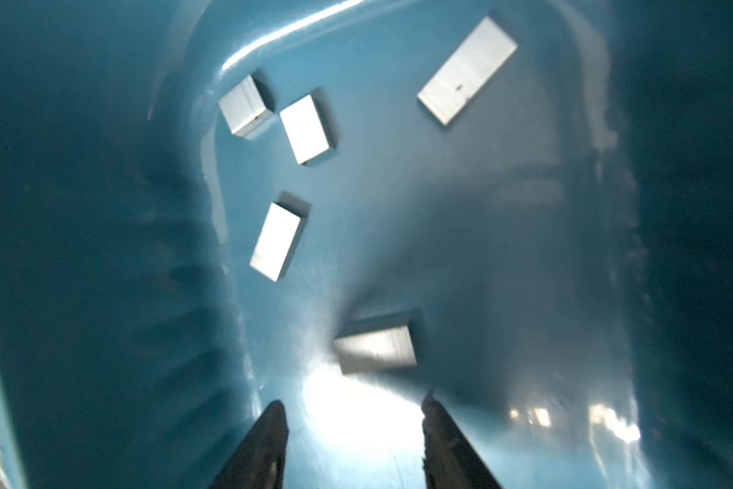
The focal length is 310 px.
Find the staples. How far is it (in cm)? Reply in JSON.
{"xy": [374, 350], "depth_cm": 10.5}
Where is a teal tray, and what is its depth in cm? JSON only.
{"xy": [78, 216], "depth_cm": 8.5}
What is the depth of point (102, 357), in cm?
8.8
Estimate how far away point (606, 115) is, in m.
0.08
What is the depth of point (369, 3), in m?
0.09
